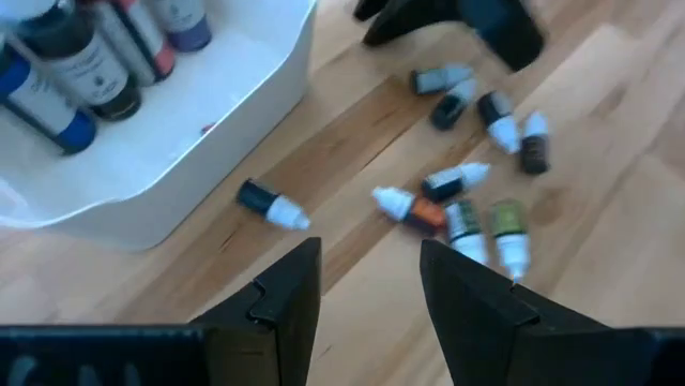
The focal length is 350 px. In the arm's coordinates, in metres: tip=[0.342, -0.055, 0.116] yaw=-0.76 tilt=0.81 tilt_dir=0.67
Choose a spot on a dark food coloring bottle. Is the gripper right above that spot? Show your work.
Dark food coloring bottle: at (54, 28)
Where the gripper would land: (337, 308)
Offset right in the picture: about -0.156 m
Offset up in the picture: about 0.125 m
Picture right, in the arm's axes = (cos(yaw), sin(yaw)) = (cos(-0.76), sin(-0.76)) = (0.725, -0.689)
Picture up, in the arm's axes = (-sin(yaw), cos(yaw)) = (0.689, 0.725)
Move = offset right * picture right + offset up * picture up = -0.156 * (0.725, -0.689) + 0.125 * (0.689, 0.725) = (-0.027, 0.198) m
Goal = tip + move = (0.342, -0.055) + (-0.027, 0.198) = (0.315, 0.143) m
Length of the move = sqrt((-0.027)^2 + 0.198^2) = 0.200 m
Lined up (within 0.02 m)? 0.200 >= 0.02, so no
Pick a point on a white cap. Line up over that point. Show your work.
White cap: at (396, 198)
Where the gripper would land: (337, 308)
Offset right in the picture: about 0.036 m
Offset up in the picture: about 0.066 m
Picture right, in the arm's axes = (cos(yaw), sin(yaw)) = (cos(-0.76), sin(-0.76)) = (0.725, -0.689)
Picture up, in the arm's axes = (-sin(yaw), cos(yaw)) = (0.689, 0.725)
Move = offset right * picture right + offset up * picture up = 0.036 * (0.725, -0.689) + 0.066 * (0.689, 0.725) = (0.072, 0.023) m
Goal = tip + move = (0.342, -0.055) + (0.072, 0.023) = (0.414, -0.032) m
Length of the move = sqrt(0.072^2 + 0.023^2) = 0.076 m
Lined up before moving (within 0.02 m)? 0.076 >= 0.02, so no
